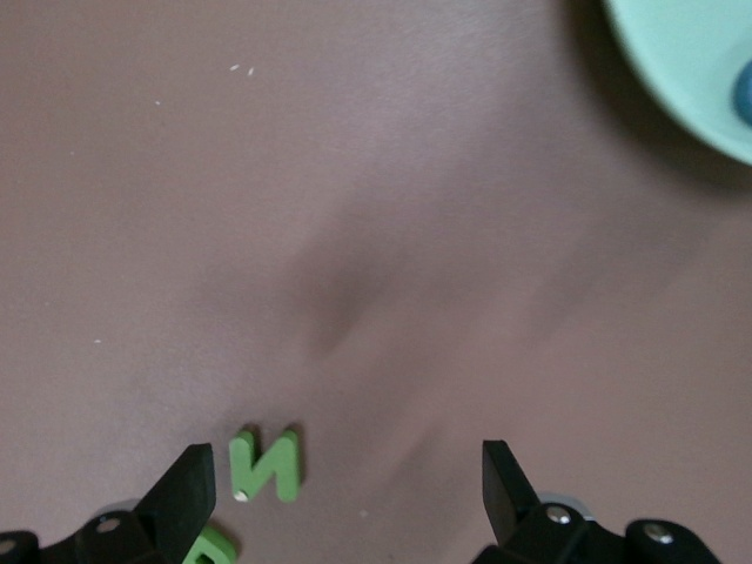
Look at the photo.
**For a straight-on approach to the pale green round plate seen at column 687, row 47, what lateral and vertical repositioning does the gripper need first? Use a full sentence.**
To center the pale green round plate seen at column 687, row 47 on the tool axis, the gripper moves 137 mm right and 153 mm up.

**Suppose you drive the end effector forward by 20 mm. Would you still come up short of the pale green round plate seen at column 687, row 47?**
Yes

